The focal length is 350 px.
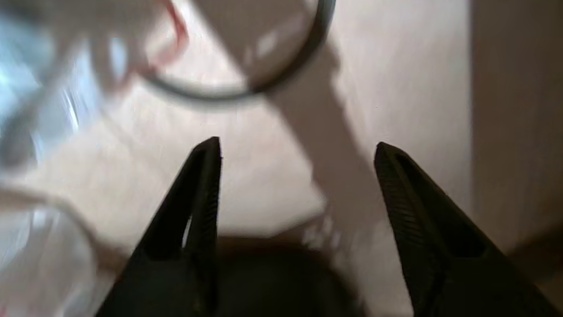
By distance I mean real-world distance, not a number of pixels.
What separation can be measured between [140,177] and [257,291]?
27.3cm

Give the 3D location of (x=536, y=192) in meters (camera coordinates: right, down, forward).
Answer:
(0.565, 0.076, 0.786)

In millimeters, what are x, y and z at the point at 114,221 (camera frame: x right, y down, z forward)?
(-272, 103, 563)

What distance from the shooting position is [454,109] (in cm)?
57.8

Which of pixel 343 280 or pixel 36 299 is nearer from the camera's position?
pixel 36 299

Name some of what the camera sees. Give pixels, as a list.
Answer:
- hoop [251,92]

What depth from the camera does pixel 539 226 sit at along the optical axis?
0.886 metres

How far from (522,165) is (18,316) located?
3.071ft

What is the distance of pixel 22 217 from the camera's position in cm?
46.4

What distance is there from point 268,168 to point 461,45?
331 mm

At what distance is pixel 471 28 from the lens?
19.09 inches

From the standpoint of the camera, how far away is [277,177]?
0.583 m

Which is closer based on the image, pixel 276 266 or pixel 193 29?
pixel 193 29

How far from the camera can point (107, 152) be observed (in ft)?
1.582

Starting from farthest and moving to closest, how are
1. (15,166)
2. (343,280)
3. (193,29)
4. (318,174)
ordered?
(343,280)
(318,174)
(15,166)
(193,29)

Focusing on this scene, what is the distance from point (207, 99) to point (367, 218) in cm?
41.6

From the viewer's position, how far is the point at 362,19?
441mm

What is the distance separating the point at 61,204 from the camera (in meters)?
0.516
